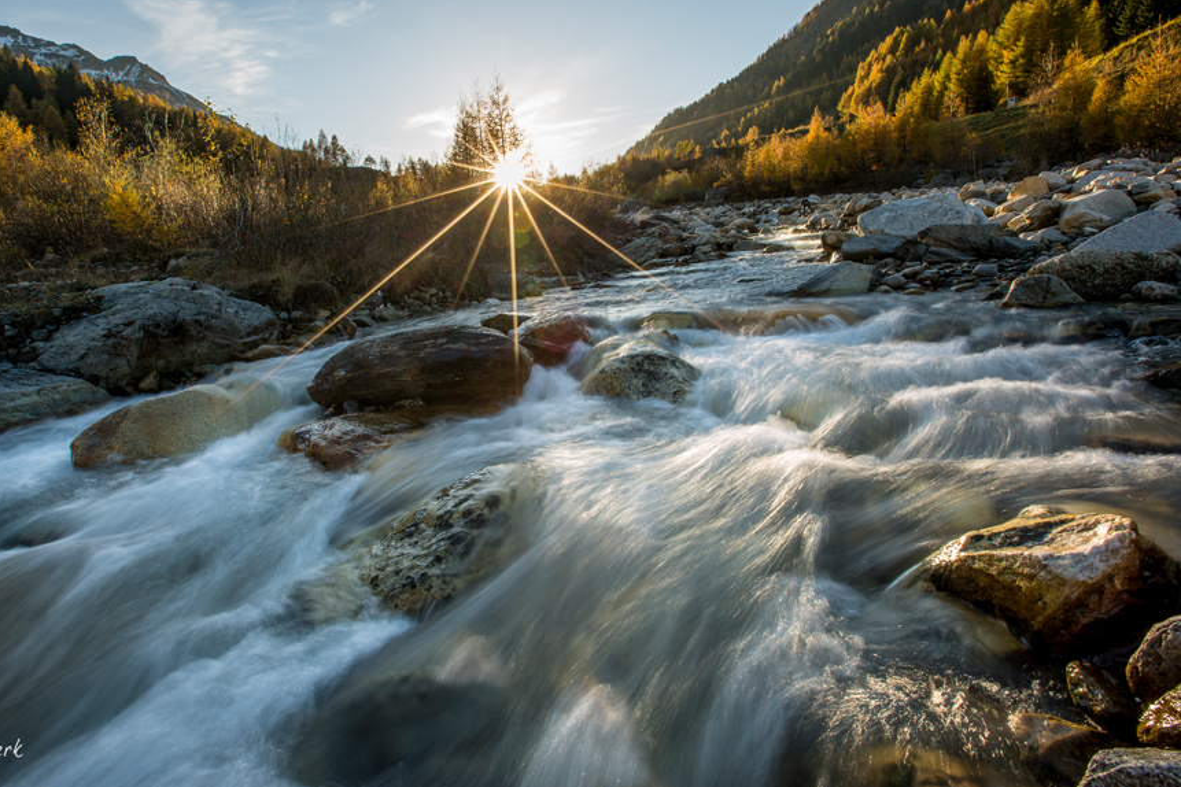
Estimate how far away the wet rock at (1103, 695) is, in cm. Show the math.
Edge pixels: (1066, 667), (1136, 725)
True size ~ 25.0 cm
Apparent size = sqrt((1136 - 1066)**2 + (725 - 667)**2) = 91 px
Focal length ~ 500 px
Distance = focal length * true size / apparent size = 500 * 25.0 / 91 = 137.4 cm
